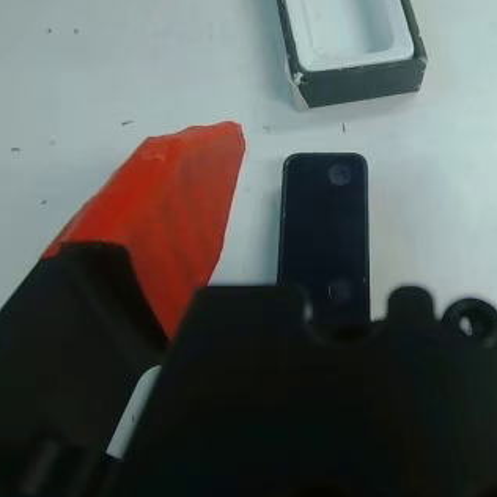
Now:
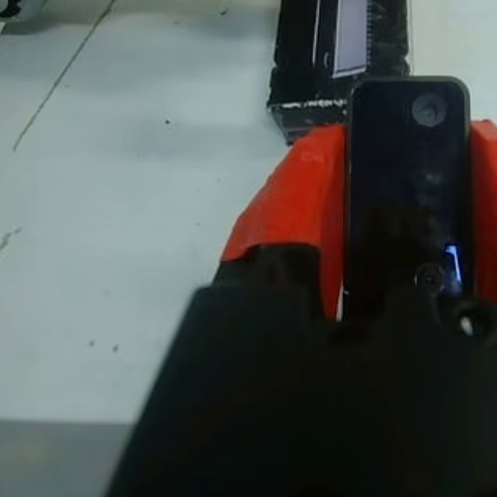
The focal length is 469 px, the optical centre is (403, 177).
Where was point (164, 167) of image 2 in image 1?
out of view
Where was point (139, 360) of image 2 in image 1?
[103, 41]
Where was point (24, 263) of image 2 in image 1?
out of view
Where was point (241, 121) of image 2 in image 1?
out of view
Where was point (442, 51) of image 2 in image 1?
out of view
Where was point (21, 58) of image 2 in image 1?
out of view
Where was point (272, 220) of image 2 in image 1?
on the gripper
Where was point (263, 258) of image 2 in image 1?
on the gripper
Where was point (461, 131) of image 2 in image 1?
on the gripper
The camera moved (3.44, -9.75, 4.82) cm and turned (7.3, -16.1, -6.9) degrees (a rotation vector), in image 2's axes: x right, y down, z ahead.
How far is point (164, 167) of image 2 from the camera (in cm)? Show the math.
In image 1: out of view, so can't triangulate
Depth ≈ 19.2 cm
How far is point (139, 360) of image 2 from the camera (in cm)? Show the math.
In image 1: (103, 41)
Lens distortion: small
Corrected for the turn = (103, 41) rotated by (-7.3, 16.1, 6.9) degrees = (281, 93)
Shift in y = 93 - 360 = -267 px
Pixels from centre = 93 - 177 = -84 px
Depth = (focal length · move down - pixels from centre · move ahead) / shift = (469 · (-9.75) - (-84) · 4.82) / (-267) = (-4572.75 - (-404.88)) / (-267) = -4167.87 / (-267) = 15.6 cm
